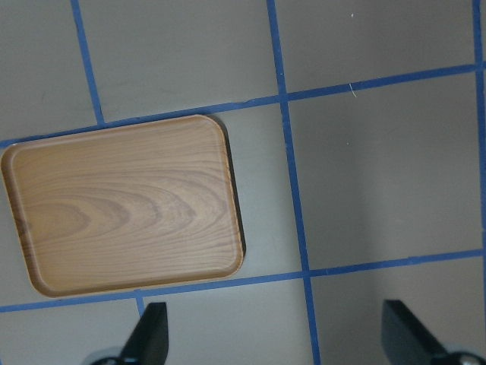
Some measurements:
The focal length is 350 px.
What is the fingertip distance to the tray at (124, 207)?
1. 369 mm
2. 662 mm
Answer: 1. 369 mm
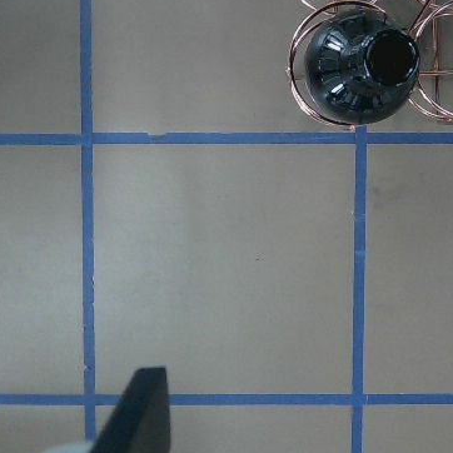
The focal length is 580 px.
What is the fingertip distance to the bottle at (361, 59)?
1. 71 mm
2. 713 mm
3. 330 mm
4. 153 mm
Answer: 4. 153 mm
